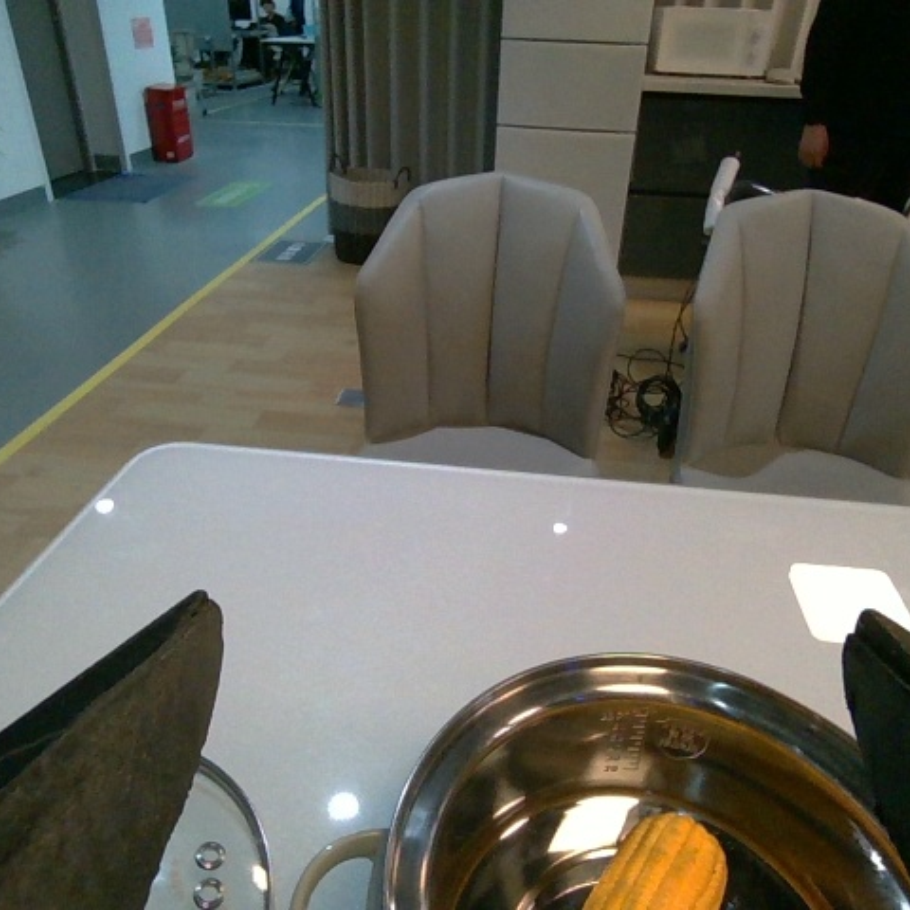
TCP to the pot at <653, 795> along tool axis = 18.7 centimetres
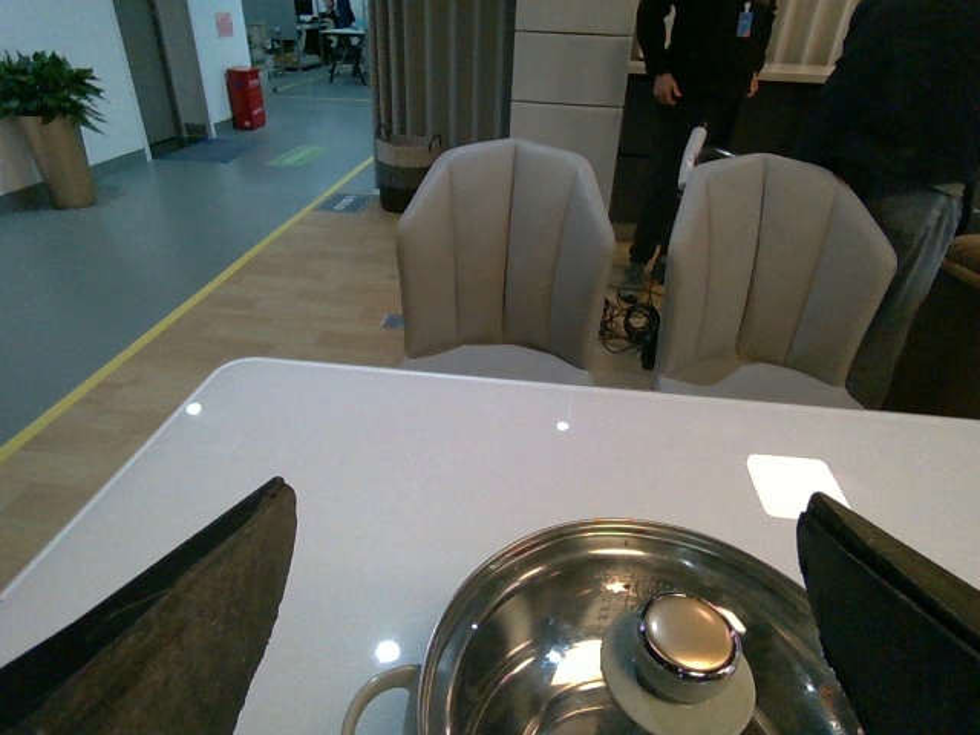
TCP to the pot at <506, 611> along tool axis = 16.6 centimetres
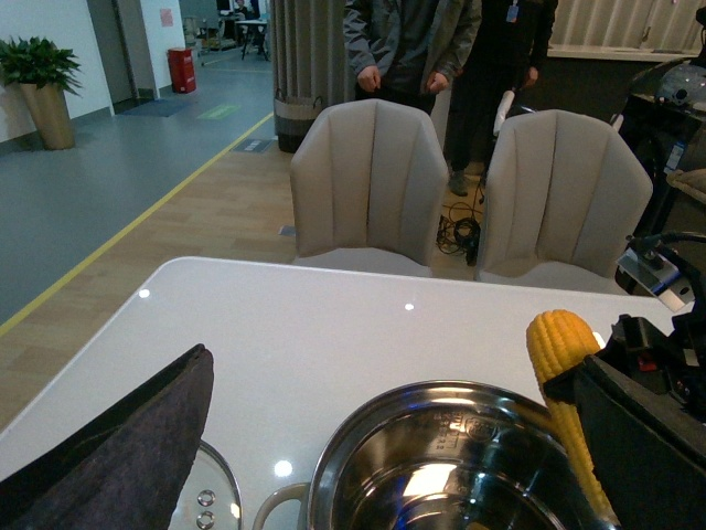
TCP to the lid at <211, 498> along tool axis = 18.9 centimetres
